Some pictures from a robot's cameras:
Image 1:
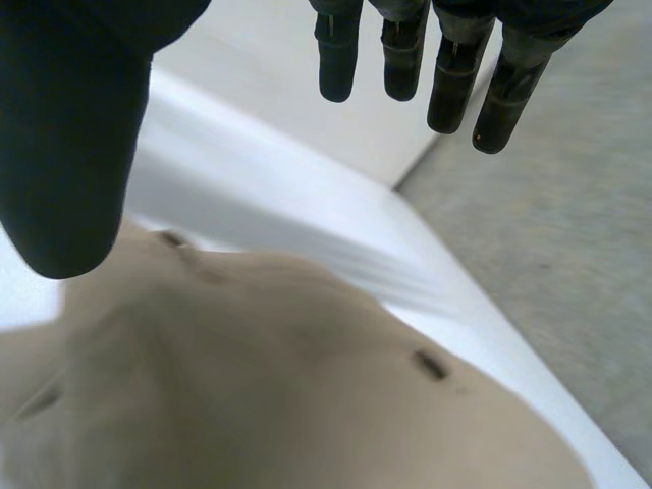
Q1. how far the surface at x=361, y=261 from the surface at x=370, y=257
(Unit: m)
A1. 0.027 metres

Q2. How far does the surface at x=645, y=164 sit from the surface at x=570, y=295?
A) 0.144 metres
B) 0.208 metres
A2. B)

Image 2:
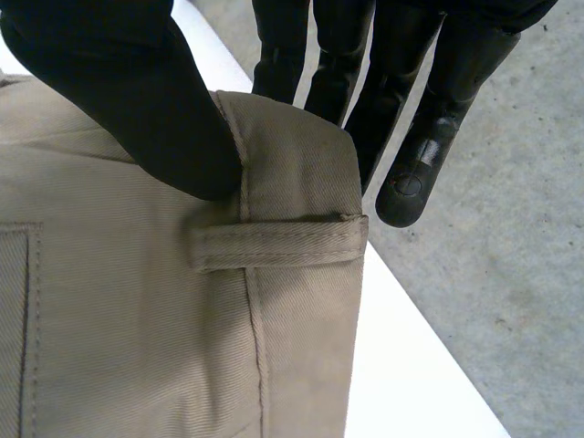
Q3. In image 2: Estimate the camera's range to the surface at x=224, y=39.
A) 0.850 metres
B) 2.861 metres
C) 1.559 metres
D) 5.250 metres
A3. A)

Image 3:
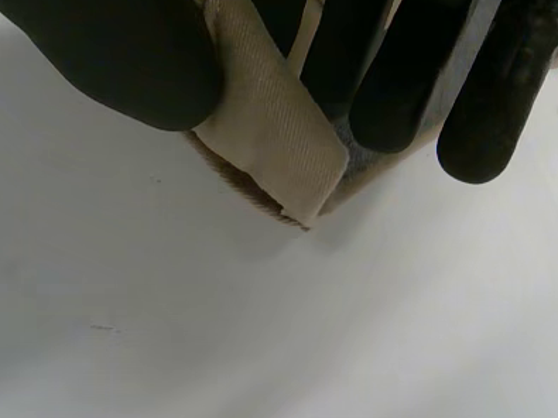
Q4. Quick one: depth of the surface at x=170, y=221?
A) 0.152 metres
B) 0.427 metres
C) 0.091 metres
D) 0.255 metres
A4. A)

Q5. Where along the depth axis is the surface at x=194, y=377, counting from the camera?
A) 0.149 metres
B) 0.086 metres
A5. A)

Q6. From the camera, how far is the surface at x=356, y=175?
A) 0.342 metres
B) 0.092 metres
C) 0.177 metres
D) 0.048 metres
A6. C)

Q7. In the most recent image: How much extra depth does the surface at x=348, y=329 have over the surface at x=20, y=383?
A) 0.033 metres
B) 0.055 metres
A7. A)

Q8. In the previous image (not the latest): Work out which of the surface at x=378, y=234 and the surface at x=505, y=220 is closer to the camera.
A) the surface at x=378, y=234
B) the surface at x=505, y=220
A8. B)

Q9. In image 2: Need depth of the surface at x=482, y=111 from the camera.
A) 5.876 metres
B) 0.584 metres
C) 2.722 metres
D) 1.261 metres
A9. B)

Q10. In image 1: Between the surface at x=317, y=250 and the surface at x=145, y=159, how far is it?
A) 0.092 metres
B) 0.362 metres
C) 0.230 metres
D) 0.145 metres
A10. C)

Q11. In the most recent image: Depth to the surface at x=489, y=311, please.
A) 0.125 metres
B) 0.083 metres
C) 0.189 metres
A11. C)

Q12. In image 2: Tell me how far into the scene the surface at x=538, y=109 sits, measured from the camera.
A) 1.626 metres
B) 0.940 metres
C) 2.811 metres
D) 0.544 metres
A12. D)

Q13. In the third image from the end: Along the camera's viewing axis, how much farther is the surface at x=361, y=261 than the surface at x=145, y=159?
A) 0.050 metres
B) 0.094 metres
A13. B)

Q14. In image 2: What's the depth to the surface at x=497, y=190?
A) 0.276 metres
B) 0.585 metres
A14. B)

